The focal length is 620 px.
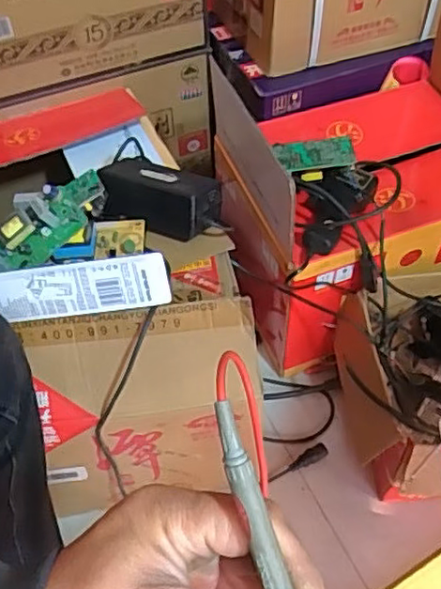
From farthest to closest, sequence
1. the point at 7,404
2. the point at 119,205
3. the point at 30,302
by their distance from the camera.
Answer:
the point at 119,205 → the point at 30,302 → the point at 7,404

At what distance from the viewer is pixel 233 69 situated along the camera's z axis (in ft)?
3.197

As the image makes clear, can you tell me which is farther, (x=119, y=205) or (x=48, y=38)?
(x=48, y=38)

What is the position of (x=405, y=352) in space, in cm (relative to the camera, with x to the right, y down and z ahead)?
(29.2, 9.0, 98.4)

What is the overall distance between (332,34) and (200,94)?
0.272 meters

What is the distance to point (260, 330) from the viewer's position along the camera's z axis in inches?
41.19

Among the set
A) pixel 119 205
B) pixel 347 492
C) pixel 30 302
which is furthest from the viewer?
pixel 347 492

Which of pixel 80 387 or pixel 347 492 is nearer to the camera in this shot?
pixel 80 387

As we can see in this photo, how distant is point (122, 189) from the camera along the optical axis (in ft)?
2.485

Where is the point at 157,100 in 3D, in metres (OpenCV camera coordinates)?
(-0.111, -0.340, 1.077)

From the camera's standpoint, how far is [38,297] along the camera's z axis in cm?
62.1

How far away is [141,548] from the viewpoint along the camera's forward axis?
23.7cm

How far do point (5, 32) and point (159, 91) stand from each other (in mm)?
276

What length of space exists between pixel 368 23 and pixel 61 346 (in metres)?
0.676

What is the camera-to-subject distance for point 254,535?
9.11 inches

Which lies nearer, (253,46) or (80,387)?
(80,387)

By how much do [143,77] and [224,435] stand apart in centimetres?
90.9

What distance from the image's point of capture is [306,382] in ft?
3.272

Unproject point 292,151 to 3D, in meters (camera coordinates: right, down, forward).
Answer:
(0.097, -0.195, 0.837)

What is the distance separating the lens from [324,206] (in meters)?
0.795

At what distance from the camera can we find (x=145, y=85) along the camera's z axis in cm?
104.5

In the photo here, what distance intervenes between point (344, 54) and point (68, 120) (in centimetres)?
45.3

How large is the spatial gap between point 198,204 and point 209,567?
52.4 centimetres
